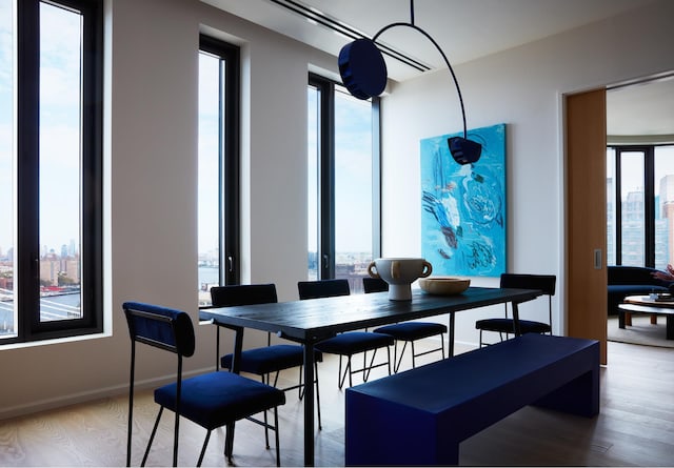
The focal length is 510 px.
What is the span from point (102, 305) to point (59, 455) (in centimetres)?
131

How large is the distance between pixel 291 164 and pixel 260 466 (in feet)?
9.92

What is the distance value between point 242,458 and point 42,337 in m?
1.79

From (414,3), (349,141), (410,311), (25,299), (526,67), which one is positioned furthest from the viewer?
(349,141)

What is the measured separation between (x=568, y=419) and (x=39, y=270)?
3.57 meters

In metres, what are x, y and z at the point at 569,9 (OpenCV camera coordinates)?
(1.92, -1.86, 4.20)

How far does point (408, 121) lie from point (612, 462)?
4.22 m

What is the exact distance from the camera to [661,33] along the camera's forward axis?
4109 mm

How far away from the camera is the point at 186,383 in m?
2.24

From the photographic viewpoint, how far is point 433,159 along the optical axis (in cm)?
558

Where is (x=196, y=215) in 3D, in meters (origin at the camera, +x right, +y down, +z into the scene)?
(-1.15, -0.15, 4.14)

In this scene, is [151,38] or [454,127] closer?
[151,38]

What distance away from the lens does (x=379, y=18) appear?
4.36m

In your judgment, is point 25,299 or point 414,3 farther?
point 414,3

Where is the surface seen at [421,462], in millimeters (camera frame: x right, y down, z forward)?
(322, 867, 1927)

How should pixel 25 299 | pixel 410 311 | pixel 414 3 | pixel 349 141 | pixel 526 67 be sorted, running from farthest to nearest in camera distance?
pixel 349 141 → pixel 526 67 → pixel 414 3 → pixel 25 299 → pixel 410 311

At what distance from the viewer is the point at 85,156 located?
145 inches

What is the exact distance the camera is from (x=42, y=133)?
3.48m

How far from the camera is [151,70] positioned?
388 cm

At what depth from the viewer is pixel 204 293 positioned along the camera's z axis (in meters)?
4.39

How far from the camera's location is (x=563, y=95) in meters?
4.65

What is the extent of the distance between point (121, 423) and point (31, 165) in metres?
1.80
